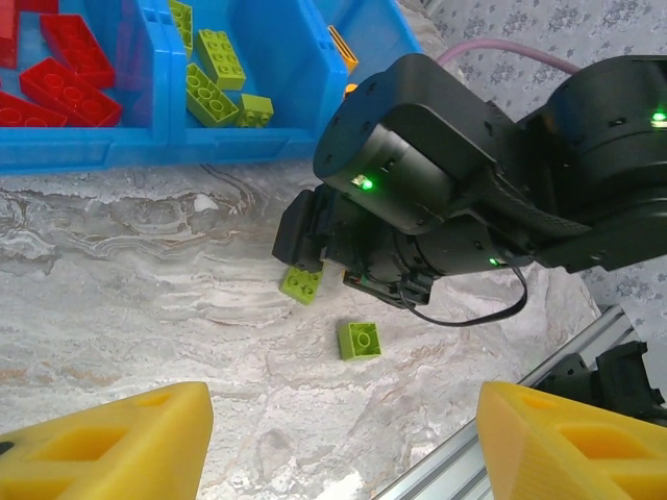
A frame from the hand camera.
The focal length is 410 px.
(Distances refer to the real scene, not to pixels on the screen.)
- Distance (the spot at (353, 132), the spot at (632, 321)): 75.0 cm
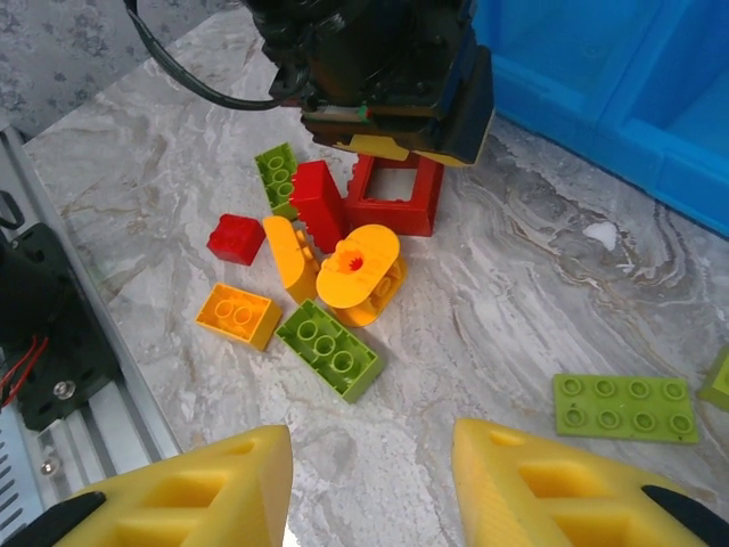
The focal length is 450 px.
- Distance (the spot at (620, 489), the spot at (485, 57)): 20.7 cm
